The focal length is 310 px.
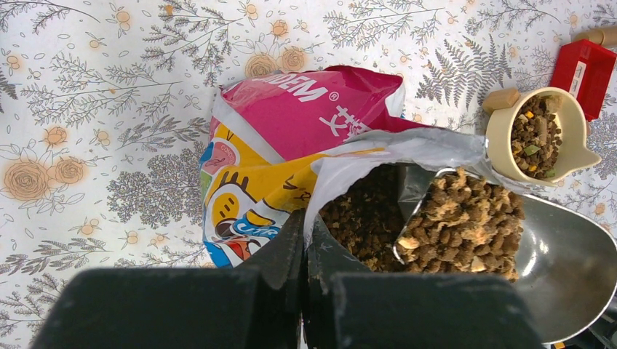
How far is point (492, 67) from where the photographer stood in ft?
1.442

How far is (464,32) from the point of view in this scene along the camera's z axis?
0.426m

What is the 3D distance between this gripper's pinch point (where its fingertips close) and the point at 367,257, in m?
0.048

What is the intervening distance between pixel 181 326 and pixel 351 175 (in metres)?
0.093

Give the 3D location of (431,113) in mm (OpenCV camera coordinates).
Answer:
(165, -87, 425)

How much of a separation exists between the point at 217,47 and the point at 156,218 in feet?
0.691

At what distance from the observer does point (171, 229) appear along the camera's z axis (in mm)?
366

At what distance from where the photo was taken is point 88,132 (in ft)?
1.113

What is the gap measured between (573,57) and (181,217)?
577mm

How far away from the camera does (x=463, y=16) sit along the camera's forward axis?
424 millimetres

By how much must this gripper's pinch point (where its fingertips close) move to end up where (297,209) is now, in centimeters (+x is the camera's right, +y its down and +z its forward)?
(-0.3, -0.4, -0.5)

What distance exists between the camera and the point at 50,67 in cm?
32.7

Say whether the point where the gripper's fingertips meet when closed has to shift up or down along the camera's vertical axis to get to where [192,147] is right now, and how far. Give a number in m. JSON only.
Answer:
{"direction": "up", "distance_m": 0.054}

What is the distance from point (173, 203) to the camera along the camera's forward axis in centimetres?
36.4

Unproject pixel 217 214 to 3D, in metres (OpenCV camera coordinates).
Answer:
(-0.053, 0.021, 0.180)

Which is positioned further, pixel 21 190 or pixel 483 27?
pixel 483 27

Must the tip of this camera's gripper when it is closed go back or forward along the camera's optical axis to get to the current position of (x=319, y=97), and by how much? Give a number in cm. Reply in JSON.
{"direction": "forward", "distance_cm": 4.5}

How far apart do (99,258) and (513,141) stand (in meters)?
0.529

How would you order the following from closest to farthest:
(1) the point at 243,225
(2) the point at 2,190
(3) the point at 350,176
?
(3) the point at 350,176, (1) the point at 243,225, (2) the point at 2,190

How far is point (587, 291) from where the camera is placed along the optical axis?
18.7cm

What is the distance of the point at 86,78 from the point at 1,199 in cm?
15.5

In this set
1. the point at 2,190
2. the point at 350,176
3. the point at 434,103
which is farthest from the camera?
the point at 434,103

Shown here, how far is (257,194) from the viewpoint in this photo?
156mm

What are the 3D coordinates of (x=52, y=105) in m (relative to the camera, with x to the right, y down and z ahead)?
(-0.275, -0.077, 0.330)

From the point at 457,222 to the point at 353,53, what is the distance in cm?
29.9

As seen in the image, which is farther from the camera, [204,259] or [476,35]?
[476,35]

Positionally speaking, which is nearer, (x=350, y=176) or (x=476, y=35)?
(x=350, y=176)
